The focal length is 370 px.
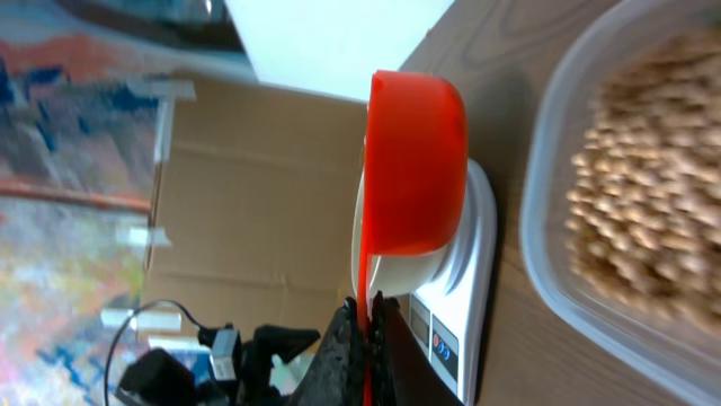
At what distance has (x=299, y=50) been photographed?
2.708 feet

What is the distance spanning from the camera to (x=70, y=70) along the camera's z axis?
3.548 feet

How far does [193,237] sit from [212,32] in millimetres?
624

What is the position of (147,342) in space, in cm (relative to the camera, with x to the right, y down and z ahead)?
(-64.7, 43.4, 111.7)

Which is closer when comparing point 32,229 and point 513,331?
point 513,331

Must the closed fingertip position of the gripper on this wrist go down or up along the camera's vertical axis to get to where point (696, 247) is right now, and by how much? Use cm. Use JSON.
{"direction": "up", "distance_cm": 2.1}

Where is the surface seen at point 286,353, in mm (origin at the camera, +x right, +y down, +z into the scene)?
(-98, 211, 506)

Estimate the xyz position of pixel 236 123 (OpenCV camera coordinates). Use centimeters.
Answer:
(-36.7, -23.6, 110.6)

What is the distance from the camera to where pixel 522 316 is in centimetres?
26.9

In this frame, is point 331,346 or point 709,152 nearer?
point 331,346

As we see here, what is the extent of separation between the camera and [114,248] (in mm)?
1093

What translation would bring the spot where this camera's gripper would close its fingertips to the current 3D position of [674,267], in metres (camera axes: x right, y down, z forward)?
(0.100, -0.014, 0.019)

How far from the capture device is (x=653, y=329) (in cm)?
10.8

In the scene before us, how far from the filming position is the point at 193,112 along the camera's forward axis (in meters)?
1.09

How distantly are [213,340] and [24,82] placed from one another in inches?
45.50

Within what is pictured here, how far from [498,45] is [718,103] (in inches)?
11.19

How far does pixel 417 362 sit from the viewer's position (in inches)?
2.50

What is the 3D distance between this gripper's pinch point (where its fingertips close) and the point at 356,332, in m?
0.01

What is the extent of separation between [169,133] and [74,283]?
53.0cm

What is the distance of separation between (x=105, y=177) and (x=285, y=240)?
56.8 centimetres

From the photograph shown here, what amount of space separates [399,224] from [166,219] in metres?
1.17

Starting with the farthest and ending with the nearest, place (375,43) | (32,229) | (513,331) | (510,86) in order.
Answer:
1. (32,229)
2. (375,43)
3. (510,86)
4. (513,331)

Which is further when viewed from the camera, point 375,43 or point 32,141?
point 32,141

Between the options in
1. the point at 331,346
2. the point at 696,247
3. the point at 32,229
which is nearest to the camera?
the point at 331,346

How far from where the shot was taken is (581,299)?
0.13 m

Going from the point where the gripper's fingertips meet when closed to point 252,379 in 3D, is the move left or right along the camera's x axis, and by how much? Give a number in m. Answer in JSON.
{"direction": "left", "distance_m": 0.130}

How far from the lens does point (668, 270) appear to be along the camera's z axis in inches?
4.52
